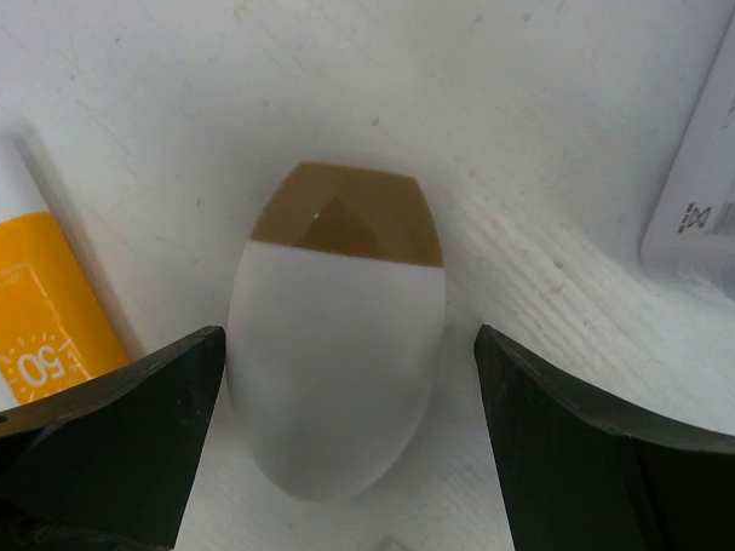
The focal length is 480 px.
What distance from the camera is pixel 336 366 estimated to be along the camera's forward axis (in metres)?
0.133

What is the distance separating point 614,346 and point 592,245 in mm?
33

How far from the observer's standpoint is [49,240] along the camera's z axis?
0.469ft

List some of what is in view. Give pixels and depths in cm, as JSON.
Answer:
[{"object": "orange tube", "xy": [30, 323], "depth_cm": 14.0}]

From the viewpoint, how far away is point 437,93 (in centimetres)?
14.4

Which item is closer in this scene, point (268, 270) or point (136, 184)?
point (268, 270)

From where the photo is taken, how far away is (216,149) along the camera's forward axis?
0.493 feet

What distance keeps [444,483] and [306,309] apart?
76 millimetres

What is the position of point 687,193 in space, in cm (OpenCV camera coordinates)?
(8.4, -2.2, 12.4)

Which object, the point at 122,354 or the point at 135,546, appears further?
the point at 122,354

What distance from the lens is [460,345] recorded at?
0.492 ft

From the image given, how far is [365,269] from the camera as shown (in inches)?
5.09

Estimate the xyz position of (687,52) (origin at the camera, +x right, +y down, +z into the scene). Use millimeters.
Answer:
(93, -65, 137)

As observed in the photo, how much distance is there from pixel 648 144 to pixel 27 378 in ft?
0.658

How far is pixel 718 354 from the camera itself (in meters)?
0.144

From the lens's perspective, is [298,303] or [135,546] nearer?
[135,546]

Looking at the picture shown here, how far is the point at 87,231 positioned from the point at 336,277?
89 mm

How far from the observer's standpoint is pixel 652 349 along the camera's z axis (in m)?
0.146
